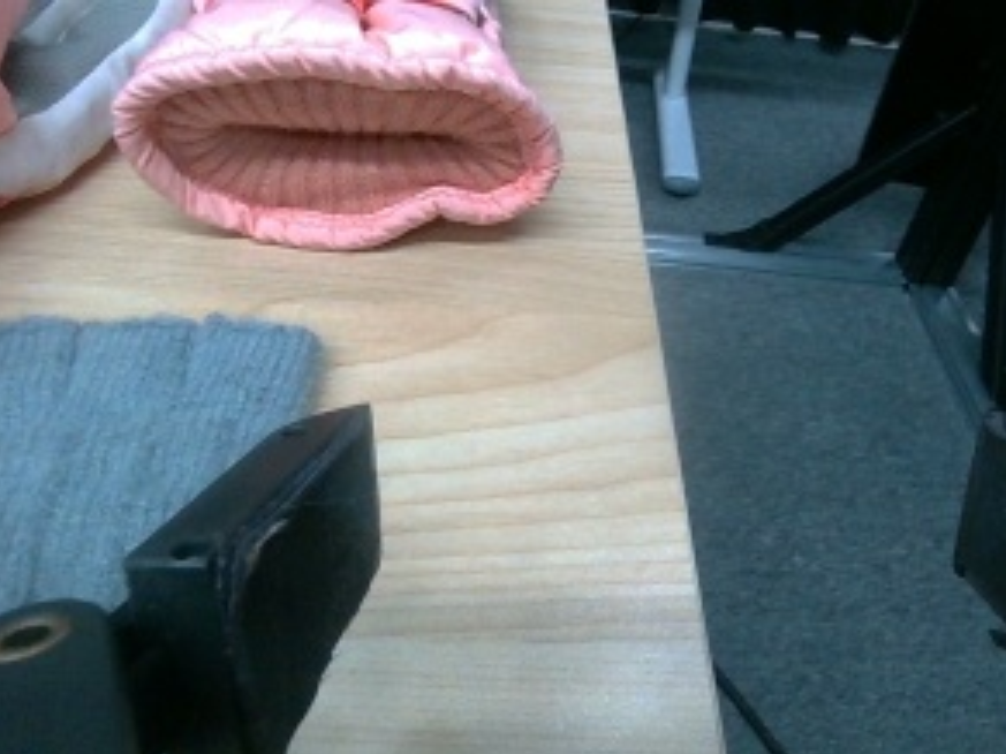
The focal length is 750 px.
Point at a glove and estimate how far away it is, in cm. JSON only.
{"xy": [333, 122], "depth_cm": 17.3}
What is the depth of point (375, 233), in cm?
19.2
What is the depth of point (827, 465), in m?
0.965
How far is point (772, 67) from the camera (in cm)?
188.3
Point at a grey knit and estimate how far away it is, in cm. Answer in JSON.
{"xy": [53, 427], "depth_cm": 13.4}
